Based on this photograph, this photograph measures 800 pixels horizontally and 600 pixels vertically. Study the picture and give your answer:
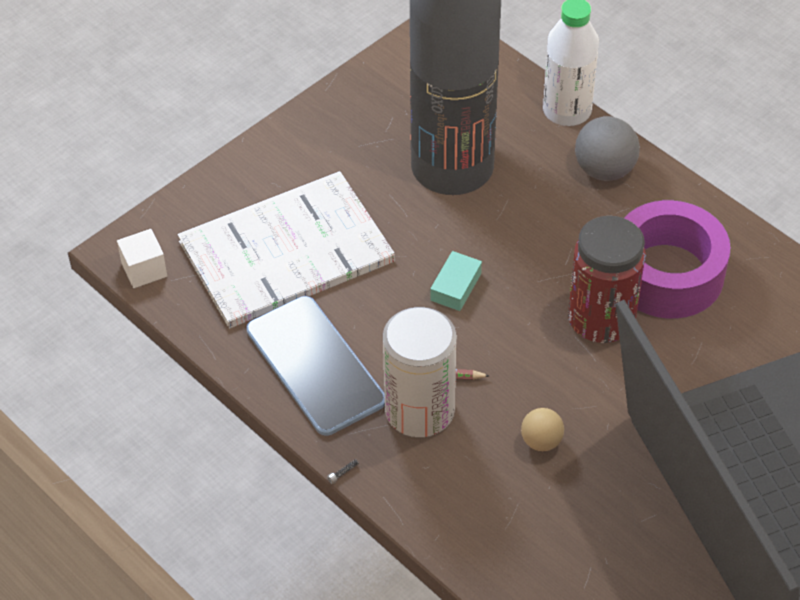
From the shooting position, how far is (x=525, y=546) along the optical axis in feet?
5.303

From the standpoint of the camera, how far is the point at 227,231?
183.3 centimetres

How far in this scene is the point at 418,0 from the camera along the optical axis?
5.584ft

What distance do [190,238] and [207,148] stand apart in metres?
1.080

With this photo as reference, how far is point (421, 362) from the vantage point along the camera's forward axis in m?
1.595

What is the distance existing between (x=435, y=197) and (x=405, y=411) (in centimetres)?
30.4

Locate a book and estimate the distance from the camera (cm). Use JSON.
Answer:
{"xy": [285, 249], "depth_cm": 181.7}

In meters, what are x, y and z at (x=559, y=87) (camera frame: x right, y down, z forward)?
(0.168, -0.224, 1.894)

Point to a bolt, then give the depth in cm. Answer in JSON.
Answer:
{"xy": [341, 472], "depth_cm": 165.8}

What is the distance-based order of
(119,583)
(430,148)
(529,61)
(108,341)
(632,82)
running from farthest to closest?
(632,82) → (108,341) → (529,61) → (430,148) → (119,583)

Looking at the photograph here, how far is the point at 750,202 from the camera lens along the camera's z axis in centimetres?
280.5

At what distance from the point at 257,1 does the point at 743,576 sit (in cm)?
183.6

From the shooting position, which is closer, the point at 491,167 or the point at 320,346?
the point at 320,346

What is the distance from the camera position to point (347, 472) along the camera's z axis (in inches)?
65.62

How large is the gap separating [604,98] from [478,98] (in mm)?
1210

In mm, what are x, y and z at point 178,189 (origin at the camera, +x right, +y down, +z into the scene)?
(-232, -116, 1884)

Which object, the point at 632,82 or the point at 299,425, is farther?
the point at 632,82

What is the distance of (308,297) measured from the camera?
1784 mm

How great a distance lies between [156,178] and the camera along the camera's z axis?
9.349ft
